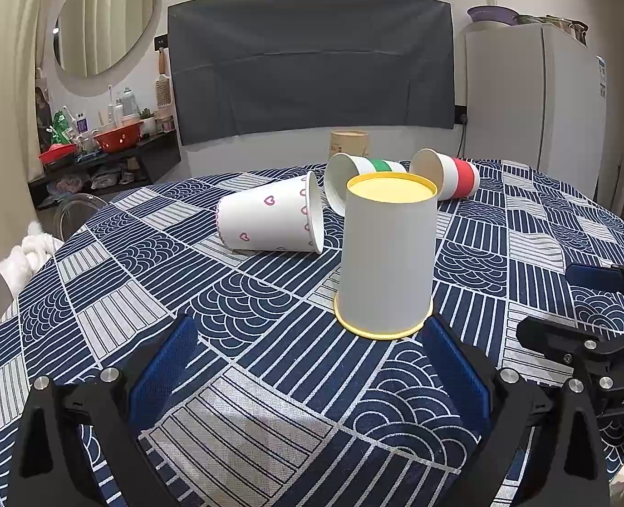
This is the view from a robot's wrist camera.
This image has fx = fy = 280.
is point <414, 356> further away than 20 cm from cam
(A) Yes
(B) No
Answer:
(B)
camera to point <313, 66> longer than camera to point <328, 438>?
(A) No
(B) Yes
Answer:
(B)
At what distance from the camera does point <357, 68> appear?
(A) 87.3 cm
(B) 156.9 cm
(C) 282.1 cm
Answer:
(A)
